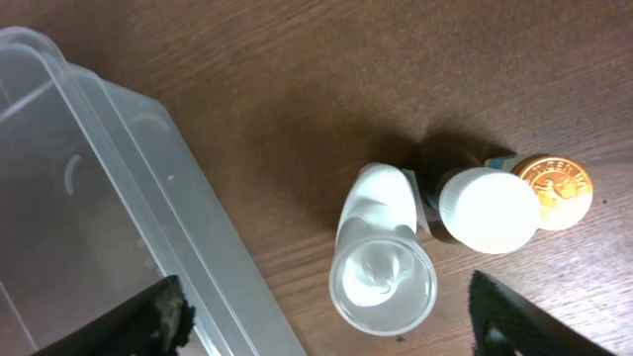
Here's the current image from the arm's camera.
Should a rope on the gold-lidded Tiger Balm jar be pulled leftwards to centre it in the frame? yes
One statement says the gold-lidded Tiger Balm jar is right of the image centre; another says it is left. Which should be rejected, the second or the first? the second
If a photographer sorted just the white cap at <489, 202> and the gold-lidded Tiger Balm jar into near and far layers, would the white cap at <489, 202> go in the foreground or the background? the foreground
Applying a synthetic depth-of-field filter focused right near the lens, which would lose less detail, the white cap at <489, 202> or the gold-lidded Tiger Balm jar? the white cap
